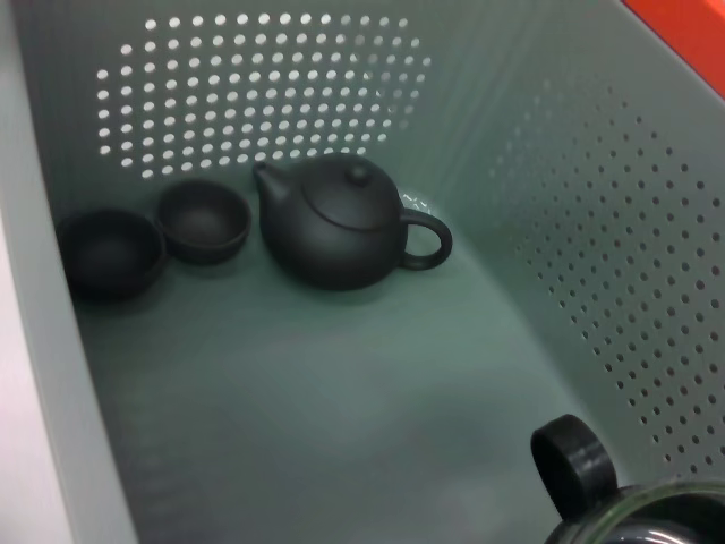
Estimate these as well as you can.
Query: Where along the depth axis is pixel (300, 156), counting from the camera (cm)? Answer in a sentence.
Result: The z-distance from the camera to pixel (300, 156) is 37.6 centimetres.
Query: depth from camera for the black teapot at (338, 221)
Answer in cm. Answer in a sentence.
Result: The range from the camera to the black teapot at (338, 221) is 34.2 centimetres.
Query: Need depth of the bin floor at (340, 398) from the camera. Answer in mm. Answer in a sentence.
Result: Relative to the camera, the bin floor at (340, 398) sits at a depth of 325 millimetres.
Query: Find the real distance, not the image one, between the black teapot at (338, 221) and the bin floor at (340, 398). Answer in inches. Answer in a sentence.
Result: As the crow flies, the black teapot at (338, 221) to the bin floor at (340, 398) is 3.4 inches.
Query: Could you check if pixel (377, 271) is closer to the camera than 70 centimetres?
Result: yes
